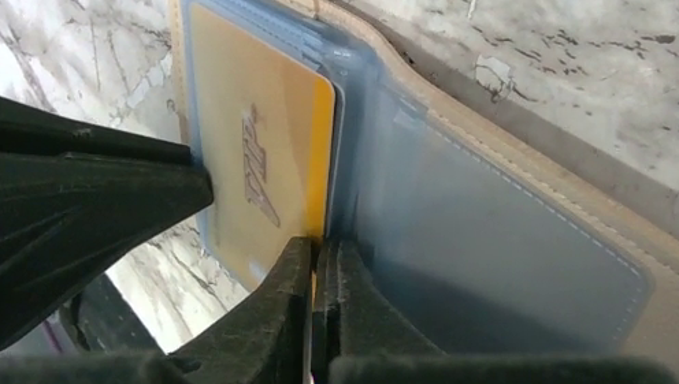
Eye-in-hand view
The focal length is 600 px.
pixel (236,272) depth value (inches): 7.5
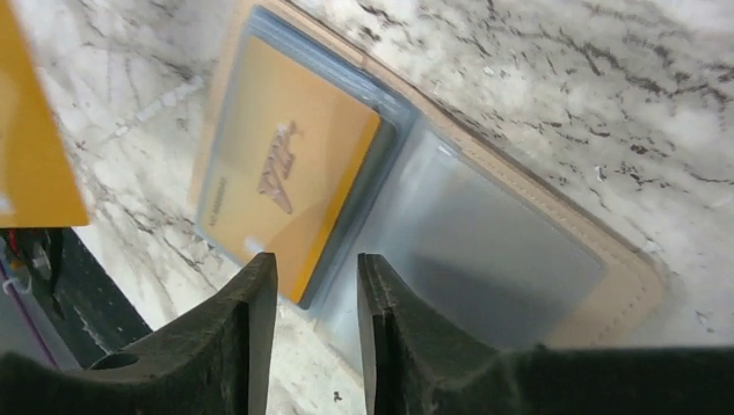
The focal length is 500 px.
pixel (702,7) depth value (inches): 4.1
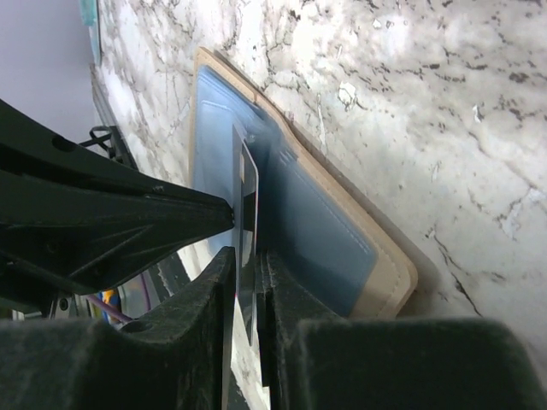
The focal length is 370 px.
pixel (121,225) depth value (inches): 6.4
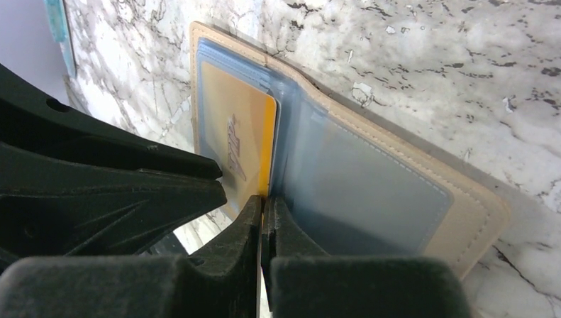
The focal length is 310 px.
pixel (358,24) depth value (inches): 3.9
